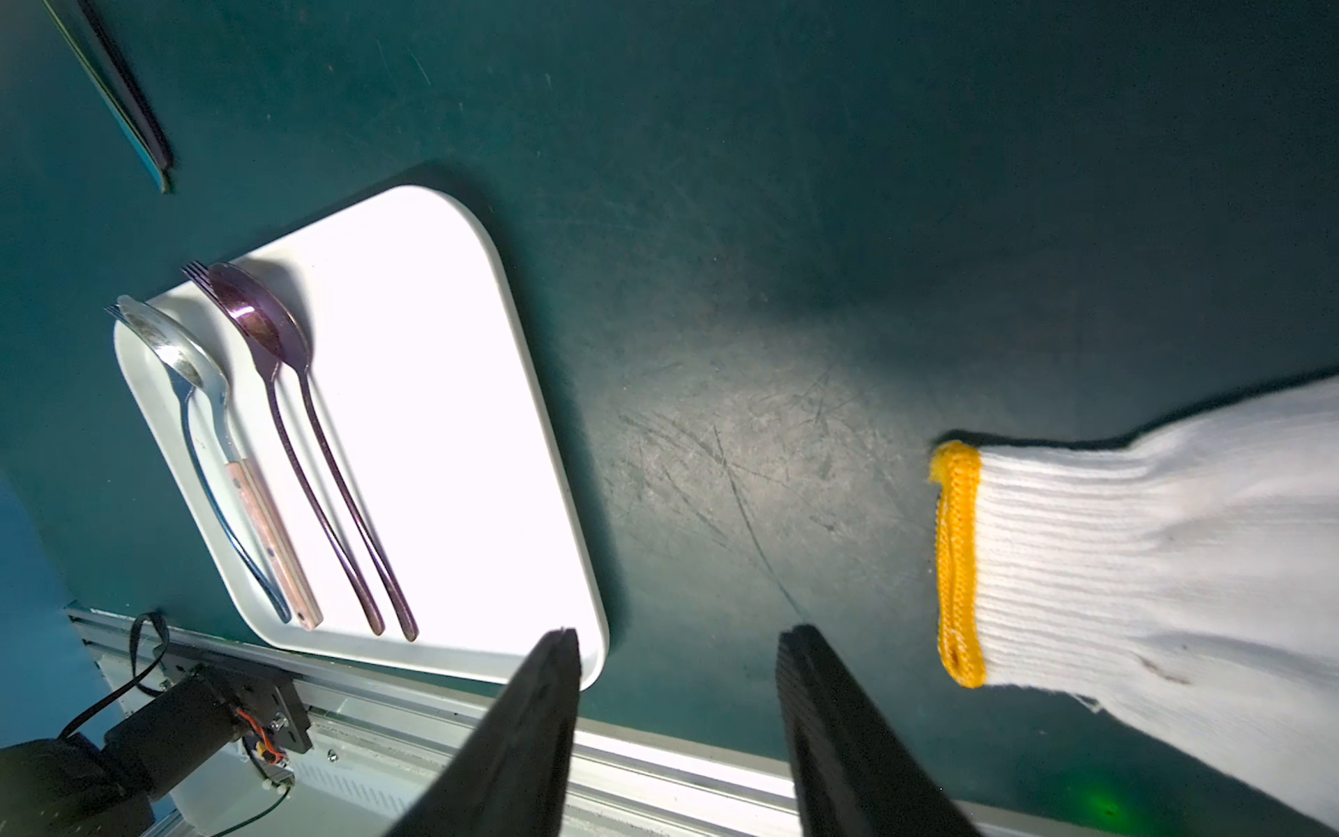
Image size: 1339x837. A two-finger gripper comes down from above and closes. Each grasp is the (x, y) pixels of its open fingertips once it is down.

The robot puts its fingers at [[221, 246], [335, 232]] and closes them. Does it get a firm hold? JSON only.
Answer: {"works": false, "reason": "slips"}

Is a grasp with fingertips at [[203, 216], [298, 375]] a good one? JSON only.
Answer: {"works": false, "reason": "slips"}

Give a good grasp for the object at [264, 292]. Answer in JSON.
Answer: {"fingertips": [[250, 229], [250, 358]]}

